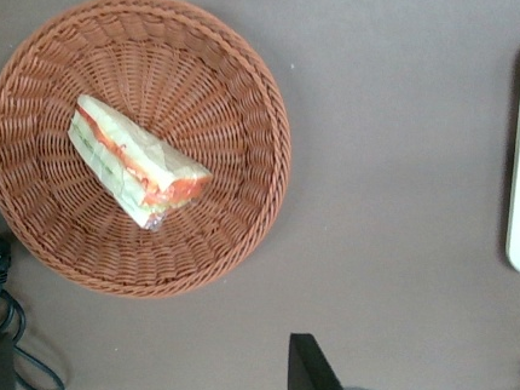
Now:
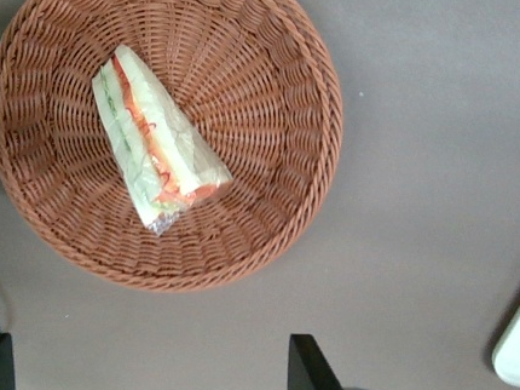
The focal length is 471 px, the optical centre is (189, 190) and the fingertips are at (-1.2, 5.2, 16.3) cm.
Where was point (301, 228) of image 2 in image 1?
[281, 193]
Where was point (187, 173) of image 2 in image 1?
[161, 172]
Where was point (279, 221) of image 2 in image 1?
[262, 194]
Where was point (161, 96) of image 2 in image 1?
[125, 123]
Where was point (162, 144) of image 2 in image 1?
[134, 157]
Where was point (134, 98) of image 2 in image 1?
[102, 131]
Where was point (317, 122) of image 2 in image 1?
[259, 100]
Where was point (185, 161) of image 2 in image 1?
[157, 164]
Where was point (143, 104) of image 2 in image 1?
[110, 133]
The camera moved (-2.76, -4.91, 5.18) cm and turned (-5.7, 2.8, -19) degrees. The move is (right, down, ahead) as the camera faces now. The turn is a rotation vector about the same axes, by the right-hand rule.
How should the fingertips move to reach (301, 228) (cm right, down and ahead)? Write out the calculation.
Same point in image 1: (281, 193)
Lens distortion: small
Without the rotation = (281, 193) rotated by (5.7, -2.8, 19) degrees = (260, 173)
Parallax in y = 173 - 228 = -55 px
Pixels from centre = 173 - 190 = -17 px
Depth = (focal length * move down - pixels from centre * move ahead) / parallax = (471 * (-4.91) - (-17) * 5.18) / (-55) = (-2312.61 - (-88.06)) / (-55) = -2224.55 / (-55) = 40.4 cm
Right of the camera = (x - centre x) * depth / focal length = (301 - 189) * 40.4 / 471 = 9.6 cm
Down from the camera = (y - centre y) * depth / focal length = (228 - 190) * 40.4 / 471 = 3.3 cm
Offset = (right, down, depth) - fingertips = (9.6, 3.3, 40.4) - (-1.2, 5.2, 16.3) = (10.8, -1.9, 24.1) cm
Between the fingers? no
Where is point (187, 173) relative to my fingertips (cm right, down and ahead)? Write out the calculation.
Same point in image 1: (161, 172)
Lens distortion: small
Without the rotation = (161, 172) rotated by (5.7, -2.8, 19) degrees = (153, 113)
Parallax in y = 113 - 173 = -60 px
Pixels from centre = 113 - 190 = -77 px
Depth = (focal length * move down - pixels from centre * move ahead) / parallax = (471 * (-4.91) - (-77) * 5.18) / (-60) = (-2312.61 - (-398.86)) / (-60) = -1913.75 / (-60) = 31.9 cm
Right of the camera = (x - centre x) * depth / focal length = (187 - 189) * 31.9 / 471 = -0.1 cm
Down from the camera = (y - centre y) * depth / focal length = (173 - 190) * 31.9 / 471 = -1.2 cm
Offset = (right, down, depth) - fingertips = (-0.1, -1.2, 31.9) - (-1.2, 5.2, 16.3) = (1.1, -6.4, 15.6) cm
Between the fingers? no
